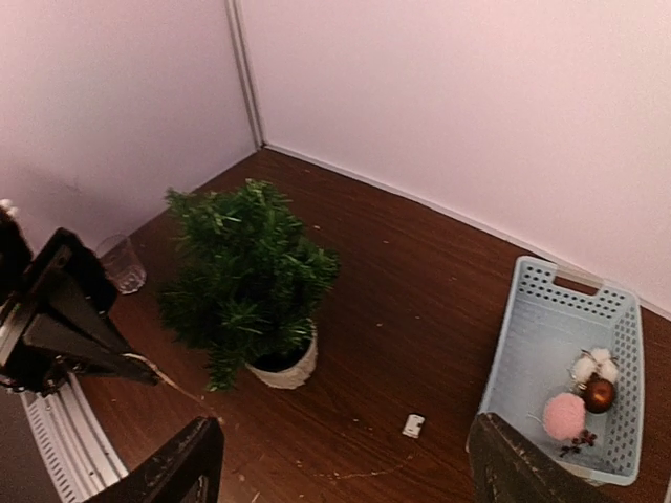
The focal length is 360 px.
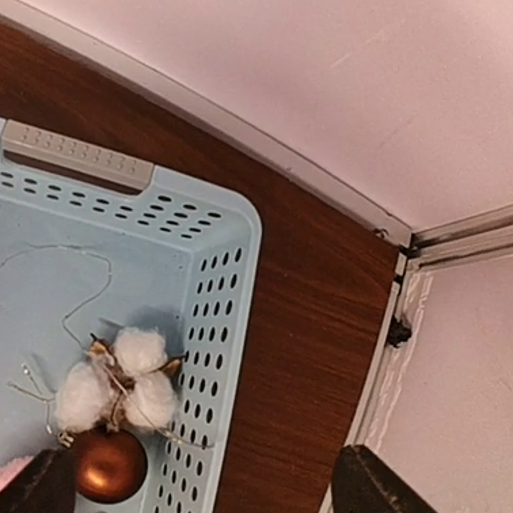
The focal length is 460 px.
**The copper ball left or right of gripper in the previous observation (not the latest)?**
right

